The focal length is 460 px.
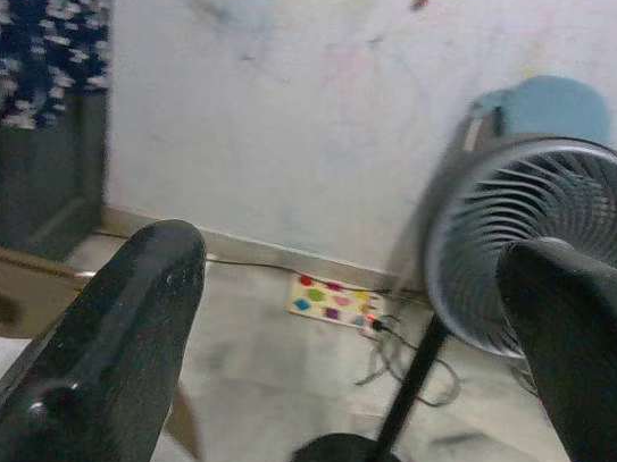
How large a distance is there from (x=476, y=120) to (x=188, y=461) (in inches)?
43.79

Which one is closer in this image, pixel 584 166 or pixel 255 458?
pixel 584 166

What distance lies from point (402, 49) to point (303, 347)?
0.786 meters

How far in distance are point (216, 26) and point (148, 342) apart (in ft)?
3.879

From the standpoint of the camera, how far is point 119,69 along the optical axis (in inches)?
46.01

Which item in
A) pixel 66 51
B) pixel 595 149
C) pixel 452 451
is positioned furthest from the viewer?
pixel 452 451

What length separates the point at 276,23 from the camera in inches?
43.76

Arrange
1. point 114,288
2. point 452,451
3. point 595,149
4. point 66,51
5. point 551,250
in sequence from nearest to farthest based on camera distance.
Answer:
point 114,288, point 551,250, point 595,149, point 66,51, point 452,451

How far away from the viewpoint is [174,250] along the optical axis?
0.086 meters

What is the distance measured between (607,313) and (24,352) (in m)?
0.083

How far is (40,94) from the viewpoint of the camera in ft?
2.371

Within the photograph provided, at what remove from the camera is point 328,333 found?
49.07 inches

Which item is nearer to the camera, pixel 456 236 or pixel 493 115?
pixel 456 236

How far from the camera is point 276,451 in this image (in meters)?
0.930

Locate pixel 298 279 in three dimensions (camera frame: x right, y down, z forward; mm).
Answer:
(-32, 147, 1394)

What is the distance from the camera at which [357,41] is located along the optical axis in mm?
1124

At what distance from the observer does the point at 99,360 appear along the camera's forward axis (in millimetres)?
59

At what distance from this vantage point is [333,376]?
3.699 feet

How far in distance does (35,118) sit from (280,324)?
2.436ft

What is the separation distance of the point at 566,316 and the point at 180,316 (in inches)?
2.66

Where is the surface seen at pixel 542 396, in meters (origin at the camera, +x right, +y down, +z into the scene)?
(0.044, 0.031, 0.085)

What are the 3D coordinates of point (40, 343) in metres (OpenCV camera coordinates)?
(-0.036, 0.015, 0.063)

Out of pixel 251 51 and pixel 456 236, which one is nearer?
pixel 456 236
